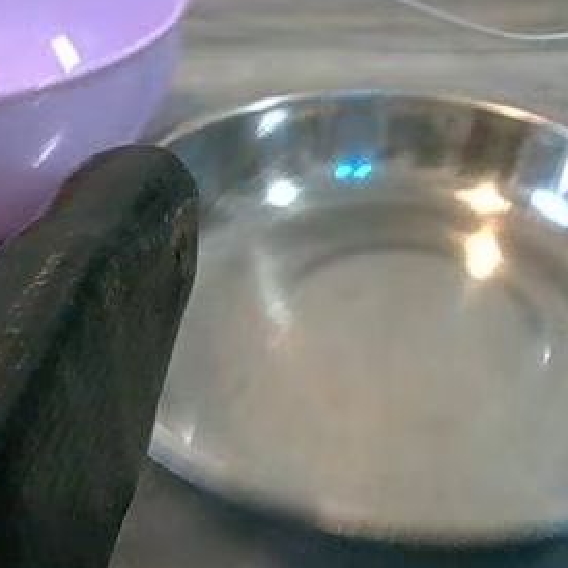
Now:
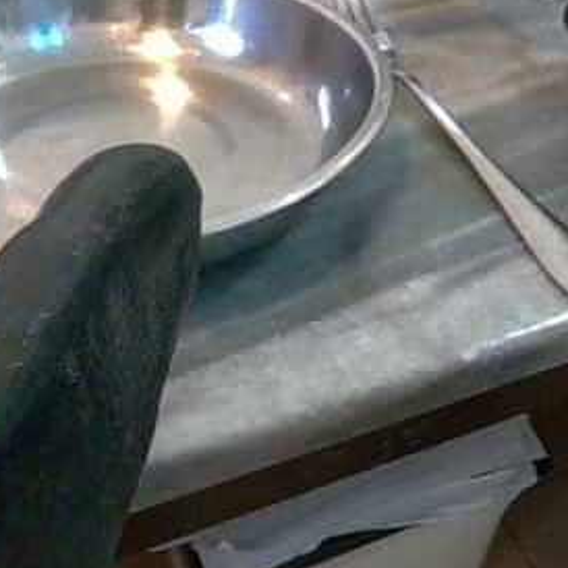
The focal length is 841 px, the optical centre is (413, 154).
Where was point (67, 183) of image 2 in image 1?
on the gripper
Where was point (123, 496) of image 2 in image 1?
on the gripper
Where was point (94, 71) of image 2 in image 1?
[397, 213]
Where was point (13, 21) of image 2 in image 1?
[323, 144]
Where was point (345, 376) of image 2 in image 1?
out of view
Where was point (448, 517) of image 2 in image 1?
out of view
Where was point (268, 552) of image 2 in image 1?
out of view
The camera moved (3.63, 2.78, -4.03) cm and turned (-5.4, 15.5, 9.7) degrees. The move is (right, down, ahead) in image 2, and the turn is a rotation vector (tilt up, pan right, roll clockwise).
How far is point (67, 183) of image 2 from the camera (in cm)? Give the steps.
Match in image 1: it moves with the camera, so can't triangulate
Depth ≈ 8.7 cm
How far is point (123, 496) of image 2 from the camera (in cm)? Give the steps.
Match in image 1: it moves with the camera, so can't triangulate
Depth ≈ 7.8 cm
